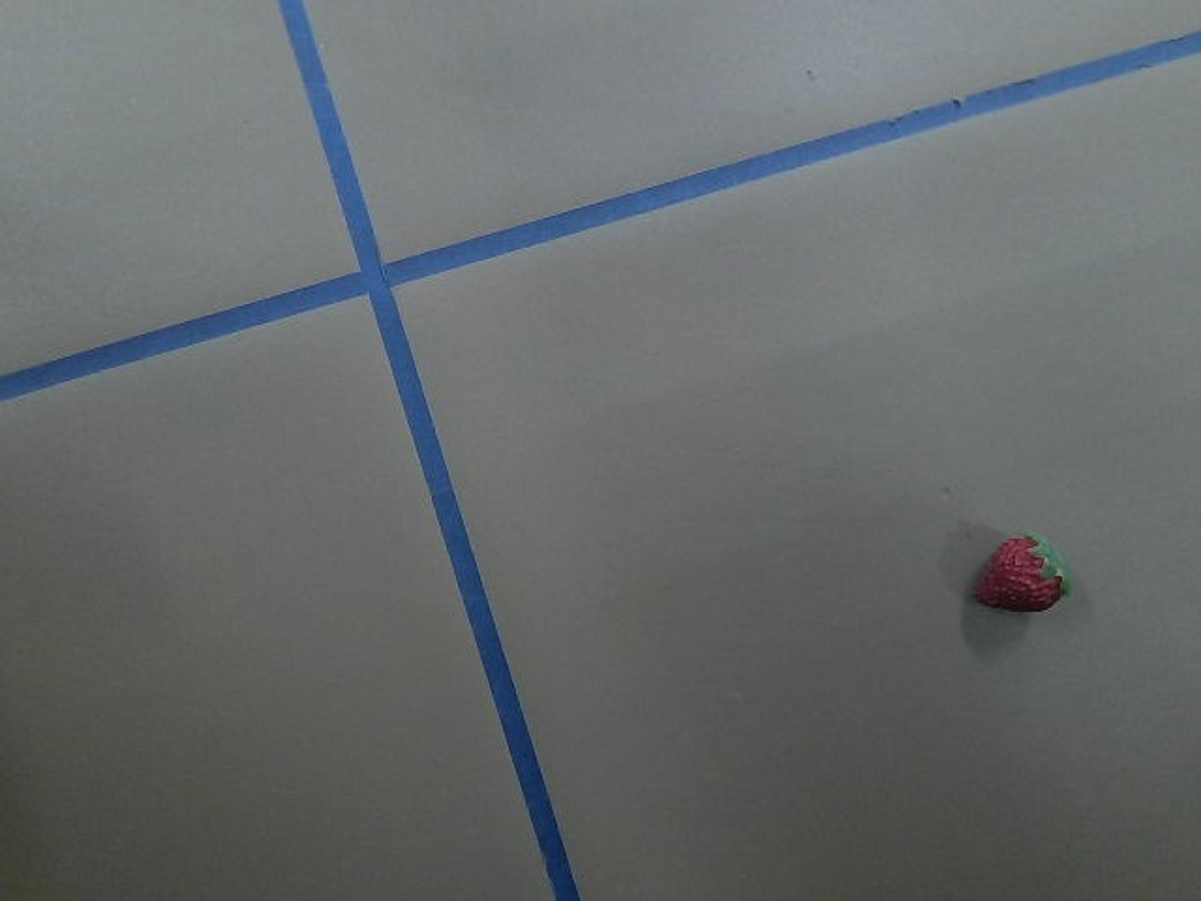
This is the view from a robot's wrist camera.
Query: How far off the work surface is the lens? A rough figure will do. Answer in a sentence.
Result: The camera is at 37 cm.
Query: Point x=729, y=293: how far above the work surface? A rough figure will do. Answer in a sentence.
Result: It's 0 cm up.
